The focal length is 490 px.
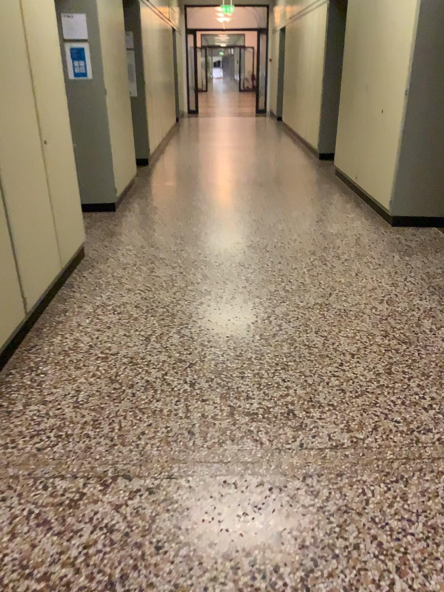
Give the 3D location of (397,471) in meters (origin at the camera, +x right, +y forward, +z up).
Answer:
(0.65, 1.79, -0.67)

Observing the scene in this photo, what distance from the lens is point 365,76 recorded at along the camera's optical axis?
4859 millimetres

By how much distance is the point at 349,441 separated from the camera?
1935 millimetres

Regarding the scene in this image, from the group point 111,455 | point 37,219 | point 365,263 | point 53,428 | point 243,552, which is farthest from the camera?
point 365,263

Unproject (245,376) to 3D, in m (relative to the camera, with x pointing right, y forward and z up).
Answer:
(0.12, 2.35, -0.42)

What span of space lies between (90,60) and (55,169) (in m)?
2.04

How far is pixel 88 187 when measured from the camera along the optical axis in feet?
15.8

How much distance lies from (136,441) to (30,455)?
400 mm

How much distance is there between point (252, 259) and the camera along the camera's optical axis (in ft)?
12.2

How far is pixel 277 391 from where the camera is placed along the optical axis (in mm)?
2248

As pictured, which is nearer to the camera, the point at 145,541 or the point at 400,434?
the point at 145,541

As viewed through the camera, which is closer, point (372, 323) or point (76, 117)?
point (372, 323)

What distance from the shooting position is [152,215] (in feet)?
15.6

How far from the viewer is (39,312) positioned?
2887 millimetres

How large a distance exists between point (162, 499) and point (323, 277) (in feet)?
6.92

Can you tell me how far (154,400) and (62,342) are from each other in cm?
74

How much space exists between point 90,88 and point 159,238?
5.56 feet

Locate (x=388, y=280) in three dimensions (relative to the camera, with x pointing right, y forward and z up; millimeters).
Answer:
(1150, 3363, 67)

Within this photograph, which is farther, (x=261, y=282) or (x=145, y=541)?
(x=261, y=282)

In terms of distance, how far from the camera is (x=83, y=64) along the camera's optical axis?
4527 millimetres

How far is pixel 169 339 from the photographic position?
8.74 ft

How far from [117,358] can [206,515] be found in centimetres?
106

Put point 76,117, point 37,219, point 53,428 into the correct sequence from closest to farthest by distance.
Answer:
point 53,428 < point 37,219 < point 76,117
